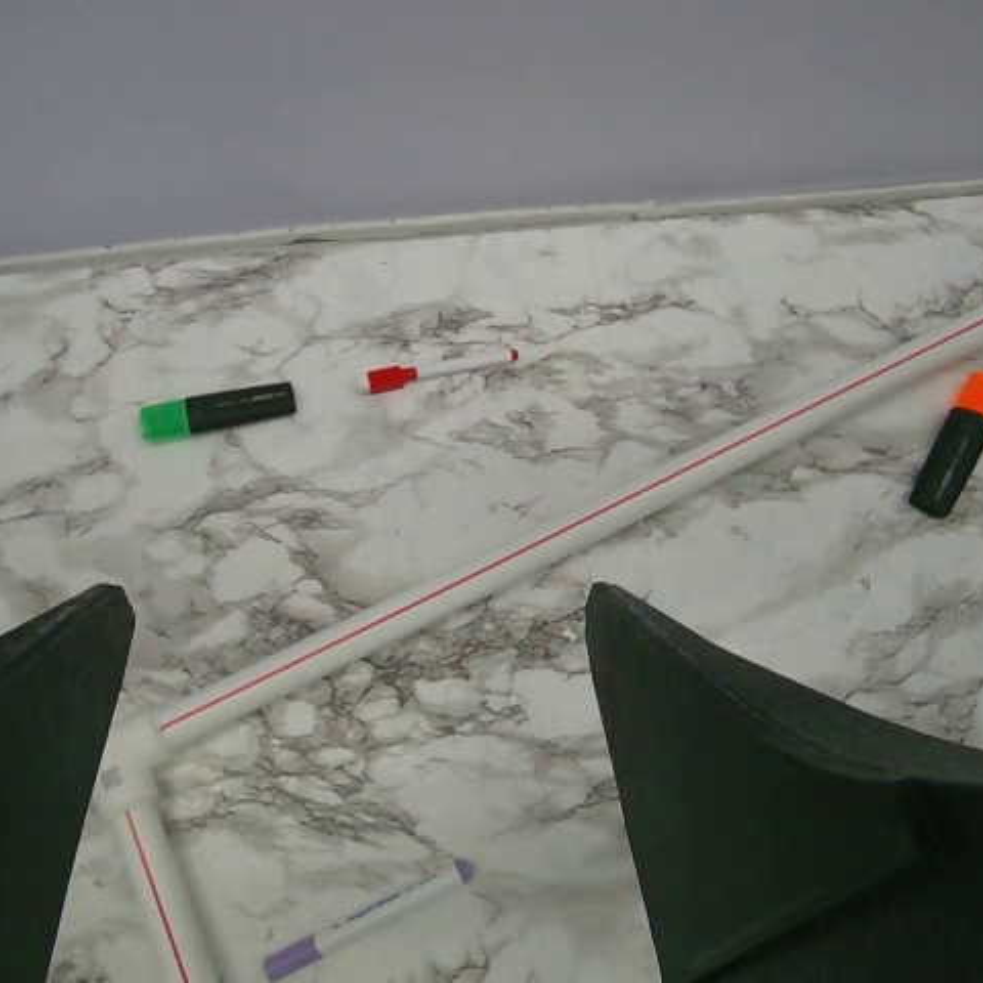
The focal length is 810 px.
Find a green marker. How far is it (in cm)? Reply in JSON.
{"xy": [216, 410], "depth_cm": 54.3}
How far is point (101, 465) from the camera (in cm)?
54.8
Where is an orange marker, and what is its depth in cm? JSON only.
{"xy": [971, 420], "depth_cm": 50.5}
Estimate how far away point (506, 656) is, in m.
0.486
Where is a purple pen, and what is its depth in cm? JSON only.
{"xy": [320, 943], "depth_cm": 43.2}
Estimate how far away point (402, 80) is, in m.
0.501
